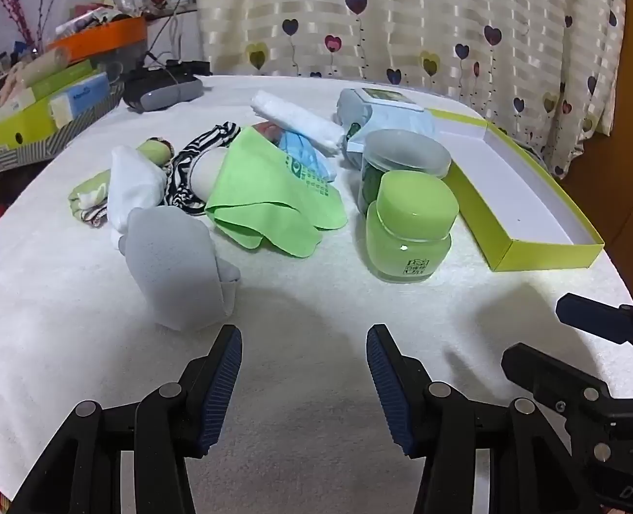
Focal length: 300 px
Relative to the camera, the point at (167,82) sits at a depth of 40.1 centimeters.
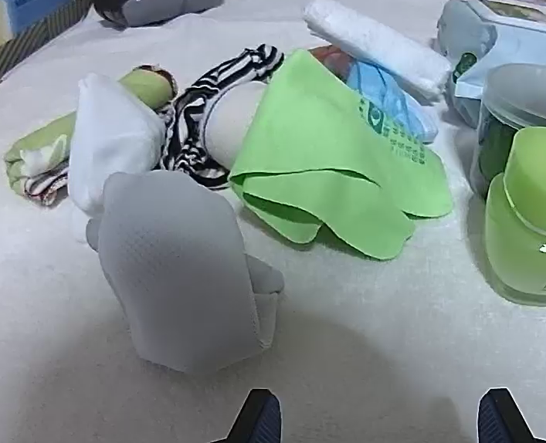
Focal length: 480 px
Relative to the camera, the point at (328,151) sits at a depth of 19.1 centimeters.
